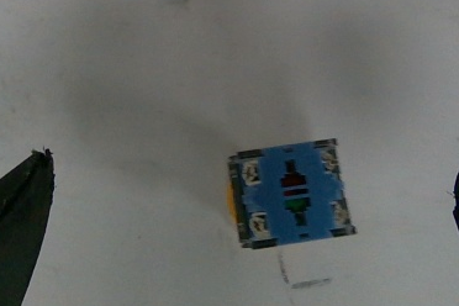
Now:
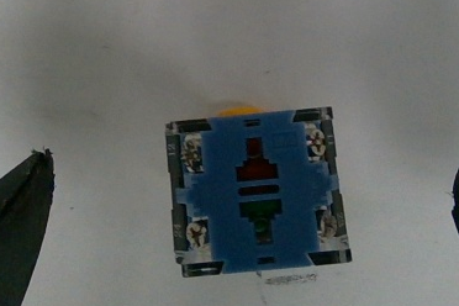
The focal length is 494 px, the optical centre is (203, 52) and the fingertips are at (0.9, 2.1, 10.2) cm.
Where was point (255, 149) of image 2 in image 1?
[291, 166]
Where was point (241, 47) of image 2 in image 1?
[262, 106]
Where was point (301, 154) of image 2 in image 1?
[320, 169]
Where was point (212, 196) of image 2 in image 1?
[267, 197]
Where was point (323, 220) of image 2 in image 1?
[336, 210]
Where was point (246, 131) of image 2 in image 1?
[285, 155]
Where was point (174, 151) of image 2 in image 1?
[236, 174]
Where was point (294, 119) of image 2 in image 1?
[313, 146]
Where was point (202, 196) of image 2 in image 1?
[261, 198]
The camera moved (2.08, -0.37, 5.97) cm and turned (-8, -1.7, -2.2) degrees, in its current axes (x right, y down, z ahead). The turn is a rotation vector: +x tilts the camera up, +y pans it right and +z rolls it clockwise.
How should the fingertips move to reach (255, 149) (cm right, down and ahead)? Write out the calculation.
In image 1: (291, 166)
Lens distortion: small
Corrected for the turn = (291, 166) rotated by (8, 1.7, 2.2) degrees = (301, 99)
Disparity in y = 99 − 149 = -50 px
Pixels from centre = 99 − 52 = 47 px
Depth = (focal length × move down − pixels from centre × move ahead) ÷ disparity = (494 × (-0.37) − 47 × 5.97) ÷ (-50) = (-182.78 − 280.59) ÷ (-50) = -463.37 ÷ (-50) = 9.3 cm
Right of the camera = (x − centre x) × depth ÷ focal length = (255 − 203) × 9.3 ÷ 494 = 1.0 cm
Down from the camera = (y − centre y) × depth ÷ focal length = (149 − 52) × 9.3 ÷ 494 = 1.8 cm
From the fingertips = (right, down, depth) − fingertips = (1.0, 1.8, 9.3) − (0.9, 2.1, 10.2) = (0.1, -0.3, -0.9) cm
Between the fingers? yes
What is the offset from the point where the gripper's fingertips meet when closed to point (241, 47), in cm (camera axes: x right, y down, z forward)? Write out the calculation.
In image 1: (262, 106)
Lens distortion: small
Corrected for the turn = (262, 106) rotated by (8, 1.7, 2.2) degrees = (276, 39)
Disparity in x = 276 − 241 = 35 px
Pixels from centre = 276 − 203 = 73 px
Depth = (focal length × move right − pixels from centre × move ahead) ÷ disparity = (494 × 2.08 − 73 × 5.97) ÷ 35 = (1027.52 − 435.81) ÷ 35 = 591.71 ÷ 35 = 16.9 cm
Right of the camera = (x − centre x) × depth ÷ focal length = (241 − 203) × 16.9 ÷ 494 = 1.3 cm
Down from the camera = (y − centre y) × depth ÷ focal length = (47 − 52) × 16.9 ÷ 494 = -0.2 cm
From the fingertips = (right, down, depth) − fingertips = (1.3, -0.2, 16.9) − (0.9, 2.1, 10.2) = (0.4, -2.3, 6.7) cm
Between the fingers? no
